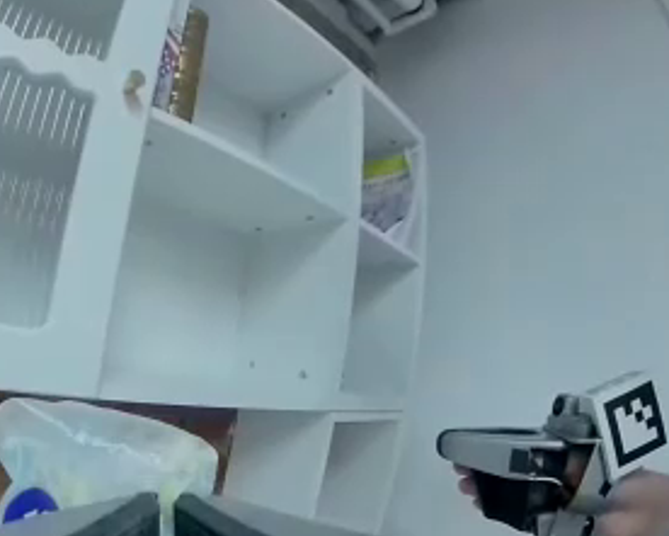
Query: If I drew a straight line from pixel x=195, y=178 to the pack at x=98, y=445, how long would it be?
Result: I get 49.2 cm.
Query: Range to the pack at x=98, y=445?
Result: It's 8.4 cm away.
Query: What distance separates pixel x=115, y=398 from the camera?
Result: Maybe 30.6 cm.
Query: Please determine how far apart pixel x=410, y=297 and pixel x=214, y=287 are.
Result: It's about 43.8 cm.
